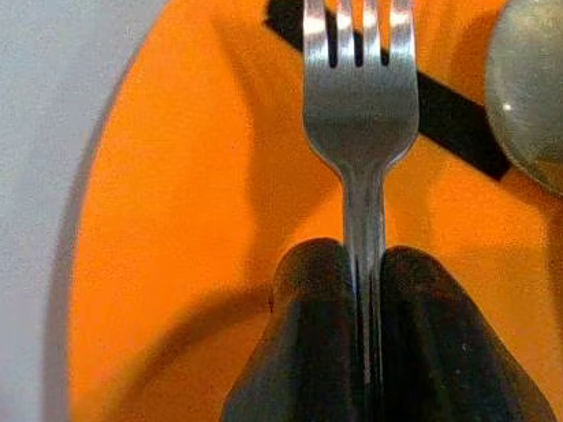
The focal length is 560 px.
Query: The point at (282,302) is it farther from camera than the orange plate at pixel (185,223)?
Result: no
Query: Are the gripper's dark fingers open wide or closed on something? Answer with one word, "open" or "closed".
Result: closed
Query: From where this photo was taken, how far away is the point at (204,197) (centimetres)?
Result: 12.5 cm
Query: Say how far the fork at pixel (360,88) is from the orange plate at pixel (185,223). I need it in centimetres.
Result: 4.9 cm
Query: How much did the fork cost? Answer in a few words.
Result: Can't tell from the photo.
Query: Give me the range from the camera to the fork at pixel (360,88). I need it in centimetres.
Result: 12.4 cm
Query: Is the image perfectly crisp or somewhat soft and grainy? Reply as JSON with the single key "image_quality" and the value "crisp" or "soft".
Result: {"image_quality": "soft"}
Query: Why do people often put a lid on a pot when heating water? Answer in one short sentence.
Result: A lid traps heat, so the water boils faster.
